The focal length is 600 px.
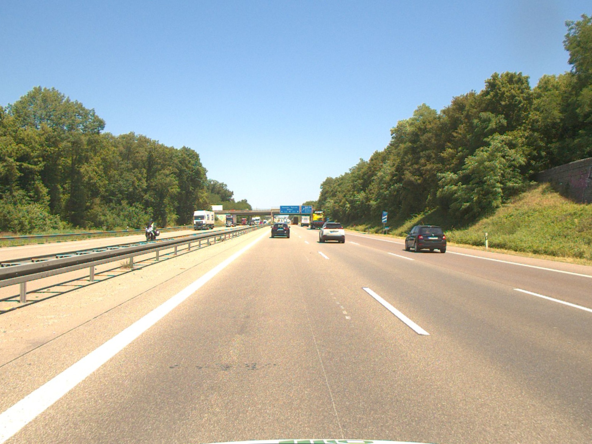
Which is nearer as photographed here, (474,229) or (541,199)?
(541,199)

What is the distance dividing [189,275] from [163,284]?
8.18 feet

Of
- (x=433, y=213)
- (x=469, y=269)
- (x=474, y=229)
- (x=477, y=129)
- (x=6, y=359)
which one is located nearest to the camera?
(x=6, y=359)

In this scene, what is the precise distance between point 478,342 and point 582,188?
131ft

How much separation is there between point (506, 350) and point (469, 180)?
5210 cm

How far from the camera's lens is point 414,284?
601 inches

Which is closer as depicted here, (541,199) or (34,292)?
(34,292)

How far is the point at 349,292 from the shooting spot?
520 inches

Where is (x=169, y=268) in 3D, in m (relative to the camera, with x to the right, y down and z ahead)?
(-4.06, 1.43, 19.17)

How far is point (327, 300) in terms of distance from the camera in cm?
1180

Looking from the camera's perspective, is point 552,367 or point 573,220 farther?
point 573,220

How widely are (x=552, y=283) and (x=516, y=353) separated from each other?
31.6ft

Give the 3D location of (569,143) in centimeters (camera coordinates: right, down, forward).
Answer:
(2403, -662, 5252)

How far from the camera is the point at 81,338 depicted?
25.3 ft

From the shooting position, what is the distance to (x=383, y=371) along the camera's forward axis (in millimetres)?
6236

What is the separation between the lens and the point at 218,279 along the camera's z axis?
51.6ft

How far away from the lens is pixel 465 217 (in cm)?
5479

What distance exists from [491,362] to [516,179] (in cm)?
4754

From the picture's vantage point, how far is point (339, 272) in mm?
18784

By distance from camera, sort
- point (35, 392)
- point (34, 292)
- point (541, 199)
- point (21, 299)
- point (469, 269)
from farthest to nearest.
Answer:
point (541, 199)
point (469, 269)
point (34, 292)
point (21, 299)
point (35, 392)

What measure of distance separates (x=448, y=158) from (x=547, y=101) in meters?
12.1

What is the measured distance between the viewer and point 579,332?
344 inches

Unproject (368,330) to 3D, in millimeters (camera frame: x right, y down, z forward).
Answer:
(1043, 1491, 8621)
